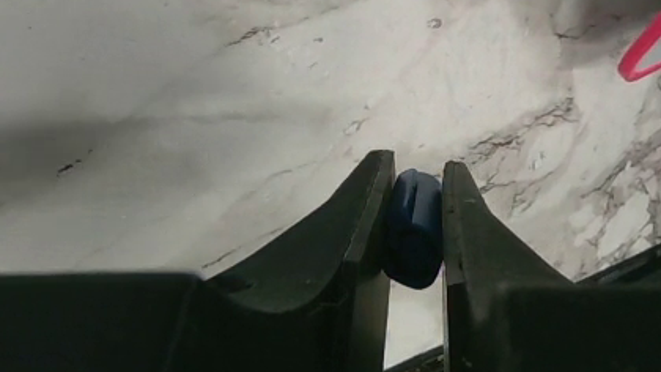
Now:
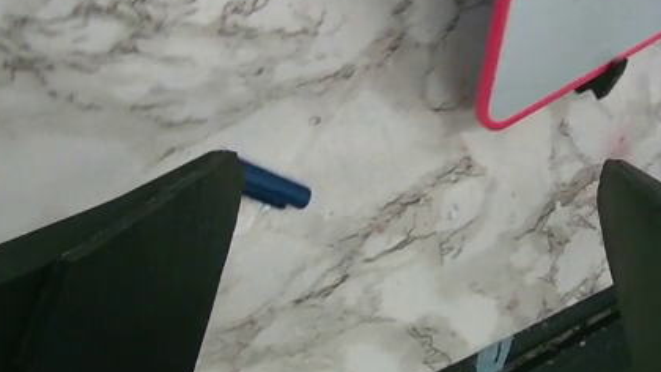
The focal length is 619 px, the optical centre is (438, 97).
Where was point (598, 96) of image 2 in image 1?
out of view
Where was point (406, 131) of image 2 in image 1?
[524, 56]
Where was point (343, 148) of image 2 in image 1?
[455, 66]
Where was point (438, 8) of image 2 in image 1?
out of view
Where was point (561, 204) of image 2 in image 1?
[630, 164]
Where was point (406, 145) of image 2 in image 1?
[519, 74]
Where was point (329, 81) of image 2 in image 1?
out of view
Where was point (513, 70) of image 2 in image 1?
out of view
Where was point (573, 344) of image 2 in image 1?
hidden
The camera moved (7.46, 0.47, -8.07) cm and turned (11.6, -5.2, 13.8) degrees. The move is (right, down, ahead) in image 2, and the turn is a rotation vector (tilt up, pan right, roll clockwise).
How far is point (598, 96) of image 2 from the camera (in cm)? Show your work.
In image 1: out of view, so can't triangulate
Depth by eye ≈ 40.1 cm
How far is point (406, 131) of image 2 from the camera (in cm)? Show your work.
In image 1: (524, 56)
Lens distortion: small
Corrected for the turn = (524, 56) rotated by (-11.6, 5.2, -13.8) degrees = (585, 154)
Disparity in x = 585 − 406 = 179 px
Pixels from centre = 585 − 438 = 147 px
Depth = (focal length × move right − pixels from centre × move ahead) / disparity = (619 × 7.46 − 147 × (-8.07)) / 179 = (4617.74 − (-1186.29)) / 179 = 5804.03 / 179 = 32.4 cm
